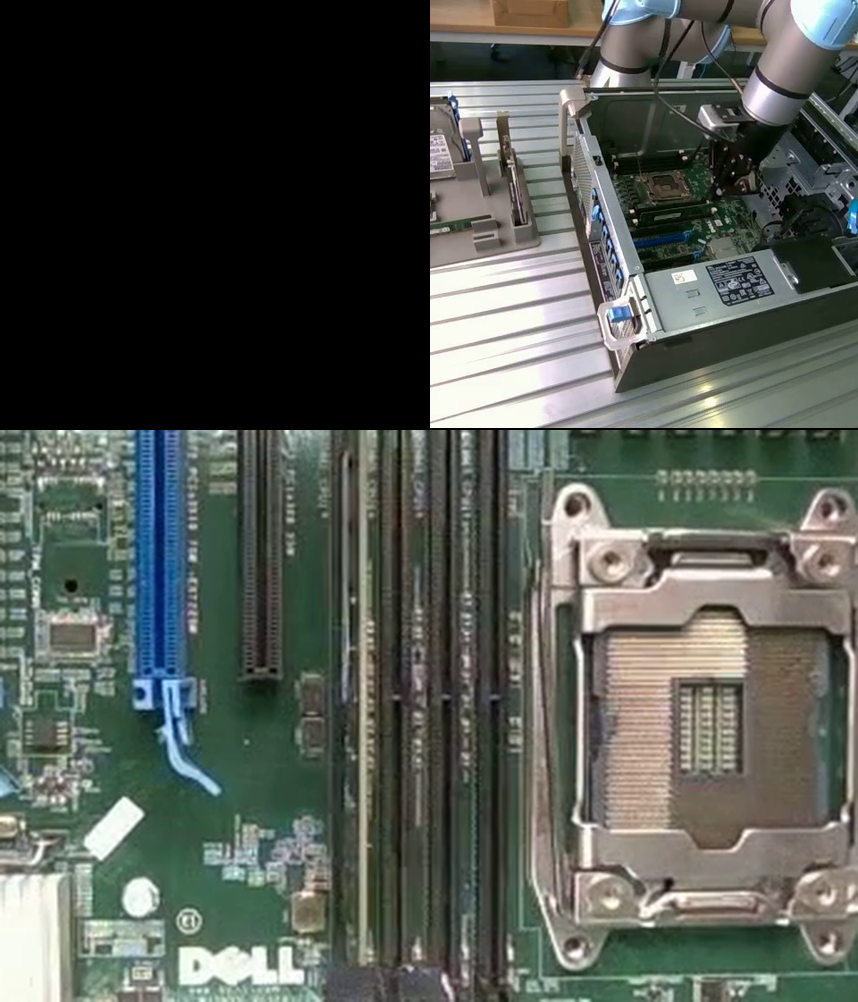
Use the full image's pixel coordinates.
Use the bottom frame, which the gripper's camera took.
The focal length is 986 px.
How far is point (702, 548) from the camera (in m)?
0.208
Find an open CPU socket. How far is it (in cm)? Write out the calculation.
Position in the image: (709, 716)
Edges: (702, 530), (710, 925)
Size in the image = sqrt((710 - 702)**2 + (925 - 530)**2) = 395 px
True size ~ 8.4 cm
Distance = focal length * true size / size in the image = 986 * 8.4 / 395 = 21.0 cm
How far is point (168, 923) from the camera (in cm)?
20.9
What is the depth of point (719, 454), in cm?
21.2
